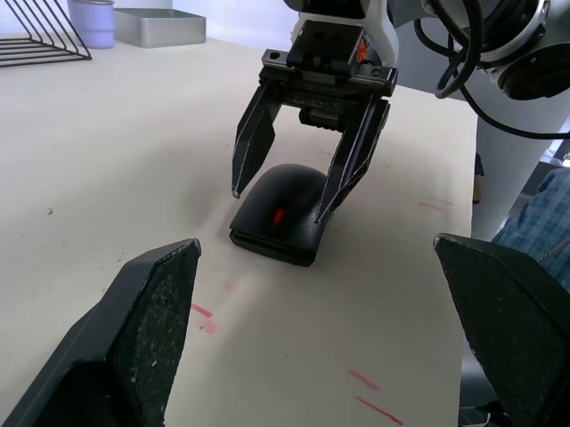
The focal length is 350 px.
Query: How far is pixel <247, 135> from me, looking through this camera?
1. 0.368 m
2. 0.197 m
Result: 2
Query: Between pixel <99, 246> and pixel <159, 279>, which is at greater depth?
1. pixel <99, 246>
2. pixel <159, 279>
Result: 1
Query: Tell me how far into the scene pixel <130, 44> sits, measured from the camera.
1. 0.149 m
2. 0.318 m
3. 0.070 m
4. 0.677 m
Result: 4
Query: From the camera, how far is pixel <32, 237>?
1. 0.203 m
2. 0.098 m
3. 0.418 m
Result: 1
Query: Let me know the depth of pixel <332, 262>.
1. 0.035 m
2. 0.065 m
3. 0.120 m
4. 0.220 m
Result: 4
